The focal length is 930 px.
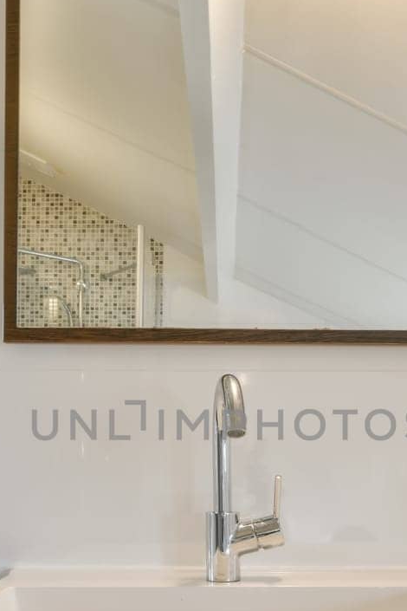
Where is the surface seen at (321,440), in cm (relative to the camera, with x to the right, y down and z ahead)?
(17, 20, 133)

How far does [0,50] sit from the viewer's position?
4.60 ft

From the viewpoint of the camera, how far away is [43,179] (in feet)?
4.45

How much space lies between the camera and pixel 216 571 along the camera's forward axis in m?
1.20

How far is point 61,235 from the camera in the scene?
134cm

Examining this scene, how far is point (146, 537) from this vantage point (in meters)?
1.31

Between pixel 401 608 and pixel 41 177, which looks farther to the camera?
pixel 41 177

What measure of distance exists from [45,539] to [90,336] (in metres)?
0.30

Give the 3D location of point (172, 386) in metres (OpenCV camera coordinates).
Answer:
(-0.04, 0.12, 1.34)

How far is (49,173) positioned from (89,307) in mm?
197

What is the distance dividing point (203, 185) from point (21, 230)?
0.87ft

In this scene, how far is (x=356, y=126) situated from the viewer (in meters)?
1.36

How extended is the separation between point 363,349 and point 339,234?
0.17 metres

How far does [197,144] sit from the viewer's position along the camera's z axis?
1.37 meters

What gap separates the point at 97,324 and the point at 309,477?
0.38 metres

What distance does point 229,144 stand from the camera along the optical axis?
1366 millimetres

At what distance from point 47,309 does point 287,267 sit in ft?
1.14

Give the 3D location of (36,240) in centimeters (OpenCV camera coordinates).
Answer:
(-24, -9, 135)

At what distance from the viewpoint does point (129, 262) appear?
1340 millimetres
